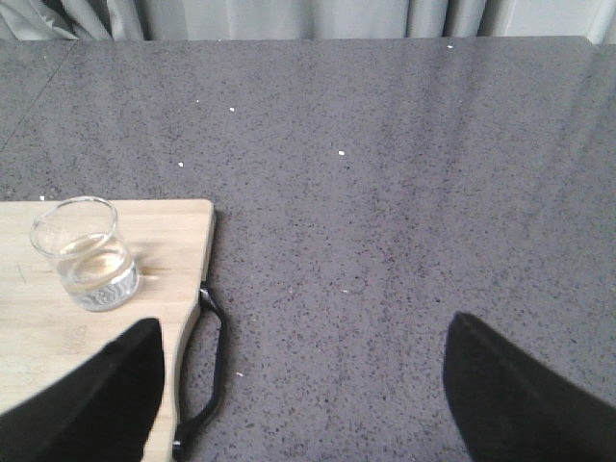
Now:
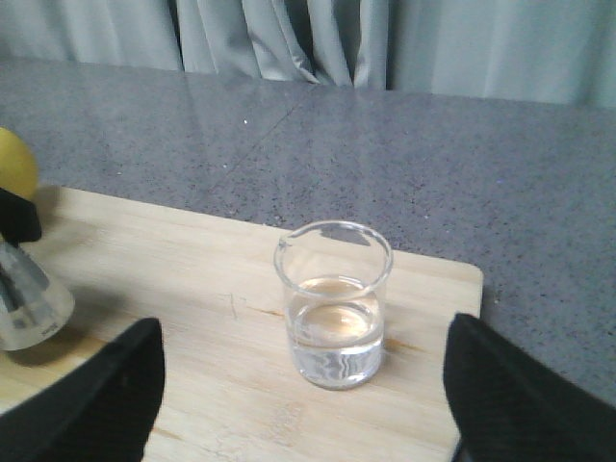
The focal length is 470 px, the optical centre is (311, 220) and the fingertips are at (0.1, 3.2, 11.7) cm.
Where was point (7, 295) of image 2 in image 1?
out of view
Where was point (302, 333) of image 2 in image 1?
[75, 282]
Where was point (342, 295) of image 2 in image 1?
[92, 248]
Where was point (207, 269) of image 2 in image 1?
out of view
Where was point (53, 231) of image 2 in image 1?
out of view
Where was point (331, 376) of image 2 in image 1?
[104, 302]
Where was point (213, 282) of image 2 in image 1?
[0, 259]
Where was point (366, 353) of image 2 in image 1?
[124, 280]
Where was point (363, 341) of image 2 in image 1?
[118, 273]
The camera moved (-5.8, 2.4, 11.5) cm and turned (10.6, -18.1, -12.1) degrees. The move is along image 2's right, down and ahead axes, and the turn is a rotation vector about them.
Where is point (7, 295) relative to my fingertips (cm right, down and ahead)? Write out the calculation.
Same point in image 1: out of view, so can't triangulate
Estimated depth ≈ 21.0 cm
Right of the camera ≈ -13.4 cm
Down from the camera ≈ 3.3 cm
Offset = (right, down, depth) - fingertips = (-13.4, 3.3, 21.0) - (0.1, 3.2, 11.7) = (-13.5, 0.1, 9.3) cm
Is that point where the fingertips would close? no
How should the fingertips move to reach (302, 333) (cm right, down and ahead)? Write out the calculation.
Same point in image 1: (75, 282)
Lens distortion: small
Without the rotation = (75, 282) rotated by (-10.6, 18.1, 12.1) degrees = (220, 329)
Disparity in x = 220 - 302 = -82 px
Pixels from centre = 220 - 311 = -91 px
Depth = (focal length · move right - pixels from centre · move ahead) / disparity = (470 · (-5.8) - (-91) · 11.5) / (-82) = (-2726 - (-1046.5)) / (-82) = -1679.5 / (-82) = 20.5 cm
Right of the camera = (x - centre x) · depth / focal length = (302 - 311) · 20.5 / 470 = -0.4 cm
Down from the camera = (y - centre y) · depth / focal length = (333 - 220) · 20.5 / 470 = 4.9 cm
Offset = (right, down, depth) - fingertips = (-0.4, 4.9, 20.5) - (0.1, 3.2, 11.7) = (-0.5, 1.7, 8.8) cm
Is that point where the fingertips would close? no
